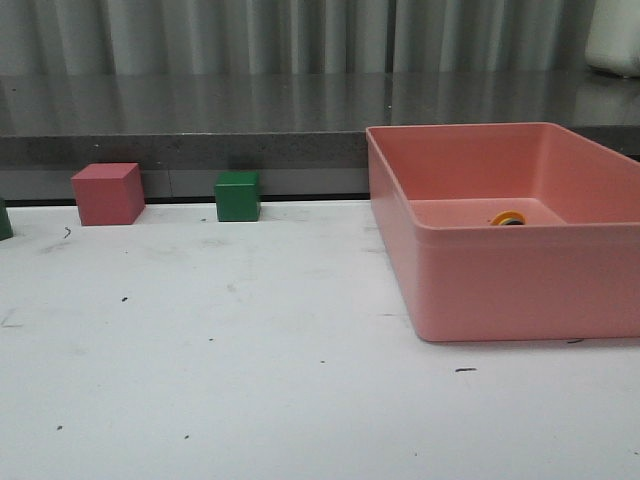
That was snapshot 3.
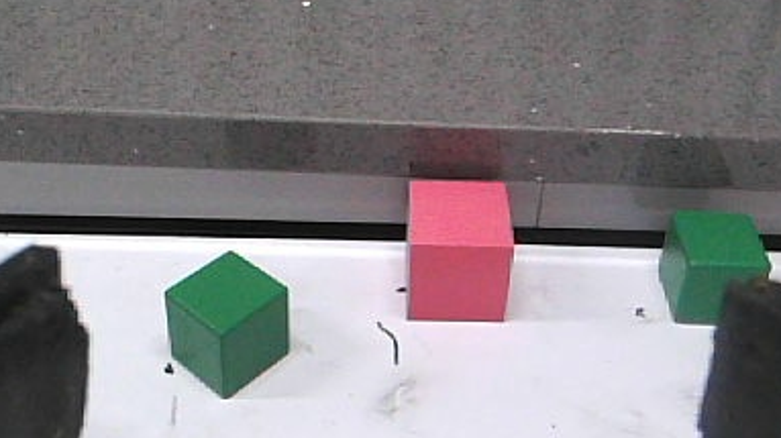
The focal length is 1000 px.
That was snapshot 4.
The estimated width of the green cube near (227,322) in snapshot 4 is 74 millimetres.
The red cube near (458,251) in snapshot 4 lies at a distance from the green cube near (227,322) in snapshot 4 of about 133 millimetres.
